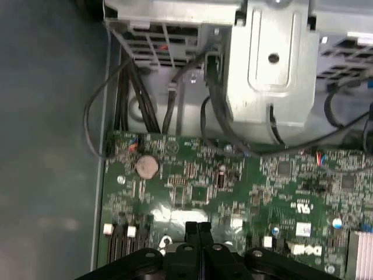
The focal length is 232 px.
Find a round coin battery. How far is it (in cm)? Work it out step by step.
Position in the image: (146, 166)
Edges: (138, 174), (156, 157)
Size in pixels = sqrt((156 - 138)**2 + (174 - 157)**2) = 25 px
True size ~ 2.2 cm
Depth = focal length * true size / size in pixels = 232 * 2.2 / 25 = 20.4 cm
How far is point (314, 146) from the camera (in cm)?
20.0
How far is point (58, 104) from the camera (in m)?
0.131
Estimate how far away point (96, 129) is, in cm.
19.3
